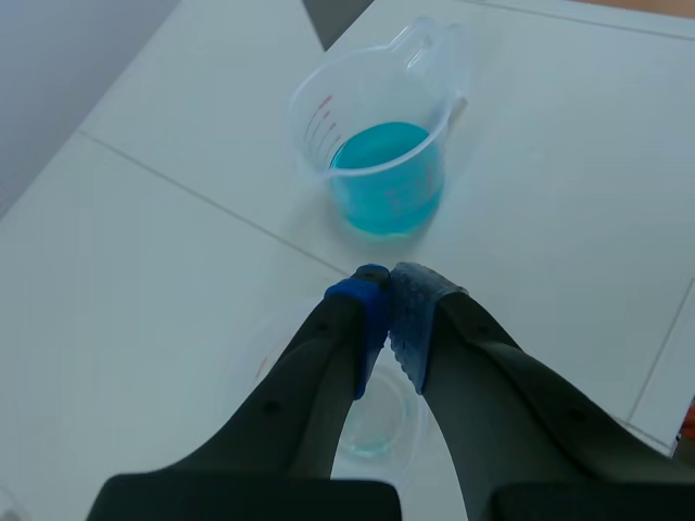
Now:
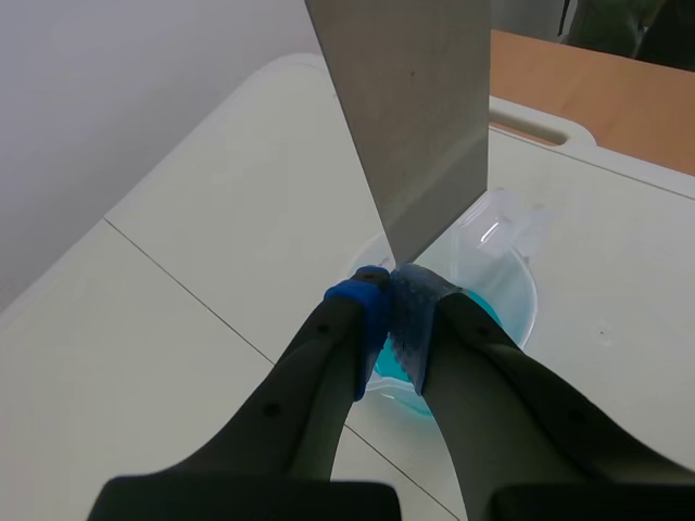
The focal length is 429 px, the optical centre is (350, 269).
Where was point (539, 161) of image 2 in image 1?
[465, 21]
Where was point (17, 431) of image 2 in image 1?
[19, 331]
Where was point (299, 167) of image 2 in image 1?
[245, 64]
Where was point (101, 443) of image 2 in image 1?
[96, 326]
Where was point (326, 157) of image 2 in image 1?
[269, 51]
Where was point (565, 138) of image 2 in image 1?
out of view
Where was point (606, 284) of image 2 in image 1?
[528, 116]
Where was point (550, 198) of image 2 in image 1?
[476, 51]
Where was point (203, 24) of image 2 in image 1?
out of view
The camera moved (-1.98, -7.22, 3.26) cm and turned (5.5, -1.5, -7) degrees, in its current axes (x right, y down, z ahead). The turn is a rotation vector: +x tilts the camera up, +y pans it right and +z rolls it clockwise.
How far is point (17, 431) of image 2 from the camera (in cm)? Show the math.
Match in image 1: (19, 331)
Lens distortion: small
With the camera's turn undone = (19, 331) rotated by (-5.5, 1.5, 7) degrees = (25, 332)
Shift in y = 332 - 431 = -99 px
Pixels from centre = 332 - 269 = 63 px
Depth = (focal length · move down - pixels from centre · move ahead) / shift = (429 · (-7.22) - 63 · 3.26) / (-99) = (-3097.38 - 205.38) / (-99) = -3302.76 / (-99) = 33.4 cm
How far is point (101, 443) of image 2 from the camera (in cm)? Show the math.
Match in image 1: (96, 326)
Lens distortion: small
With the camera's turn undone = (96, 326) rotated by (-5.5, 1.5, 7) degrees = (100, 336)
Shift in y = 336 - 443 = -107 px
Pixels from centre = 336 - 269 = 67 px
Depth = (focal length · move down - pixels from centre · move ahead) / shift = (429 · (-7.22) - 67 · 3.26) / (-107) = (-3097.38 - 218.42) / (-107) = -3315.8 / (-107) = 31.0 cm
